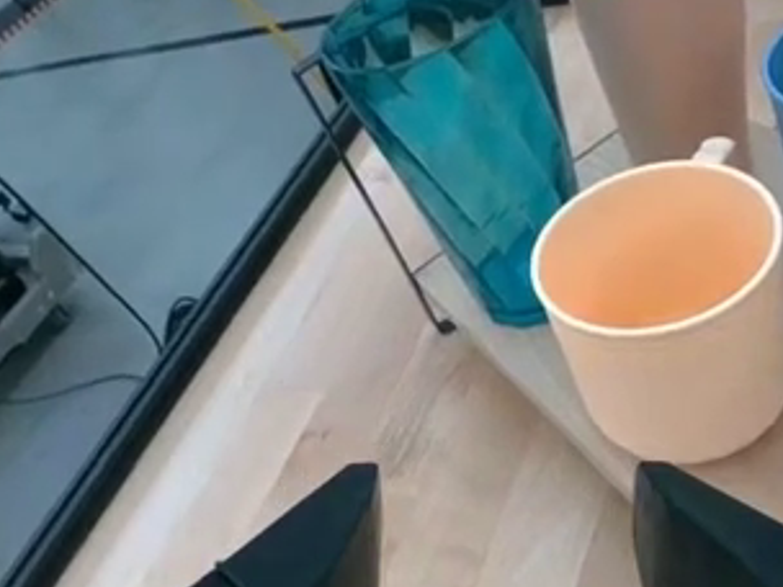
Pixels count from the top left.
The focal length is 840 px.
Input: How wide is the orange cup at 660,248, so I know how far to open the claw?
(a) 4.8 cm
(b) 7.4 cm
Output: b
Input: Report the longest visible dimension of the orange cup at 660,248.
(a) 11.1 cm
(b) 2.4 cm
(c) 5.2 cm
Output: a
